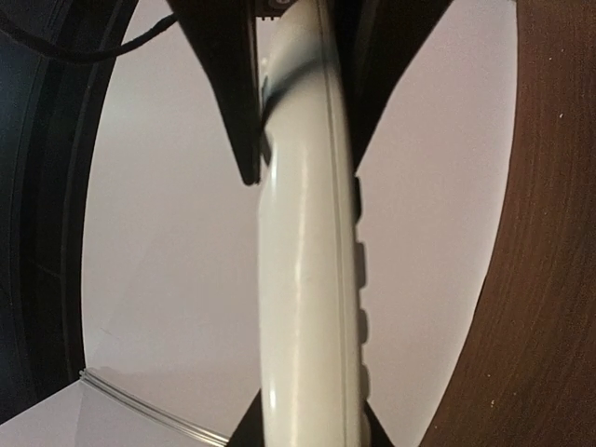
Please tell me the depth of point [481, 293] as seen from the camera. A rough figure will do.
50cm
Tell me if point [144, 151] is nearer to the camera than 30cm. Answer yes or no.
No
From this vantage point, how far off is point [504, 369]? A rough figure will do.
35cm
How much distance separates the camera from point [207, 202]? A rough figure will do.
63cm
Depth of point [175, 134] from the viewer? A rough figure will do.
64cm
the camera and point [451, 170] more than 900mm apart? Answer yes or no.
No
